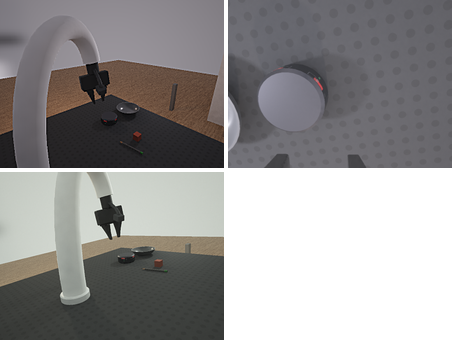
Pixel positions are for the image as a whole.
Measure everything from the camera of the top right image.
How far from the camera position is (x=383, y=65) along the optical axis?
20.5cm

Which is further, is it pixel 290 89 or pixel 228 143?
pixel 228 143

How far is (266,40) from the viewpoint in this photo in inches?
8.19

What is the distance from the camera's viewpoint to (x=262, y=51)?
21.3cm

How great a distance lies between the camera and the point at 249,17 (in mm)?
201

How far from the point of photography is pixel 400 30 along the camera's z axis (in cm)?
19.1

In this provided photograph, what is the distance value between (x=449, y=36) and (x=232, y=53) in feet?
0.900

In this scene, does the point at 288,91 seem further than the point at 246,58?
No

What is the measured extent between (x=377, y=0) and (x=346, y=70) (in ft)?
0.291

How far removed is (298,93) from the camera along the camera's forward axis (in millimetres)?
188

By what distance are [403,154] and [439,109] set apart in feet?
0.285

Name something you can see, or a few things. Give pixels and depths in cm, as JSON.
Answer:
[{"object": "can", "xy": [293, 97], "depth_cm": 19.1}]

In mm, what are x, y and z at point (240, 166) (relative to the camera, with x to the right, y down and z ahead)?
(-170, 140, 276)

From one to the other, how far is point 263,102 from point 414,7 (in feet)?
0.685

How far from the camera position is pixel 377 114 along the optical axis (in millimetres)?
226

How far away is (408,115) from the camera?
0.223m

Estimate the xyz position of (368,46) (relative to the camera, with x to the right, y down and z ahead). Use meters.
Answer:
(0.035, -0.047, 0.200)

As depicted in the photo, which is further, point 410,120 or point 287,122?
point 410,120
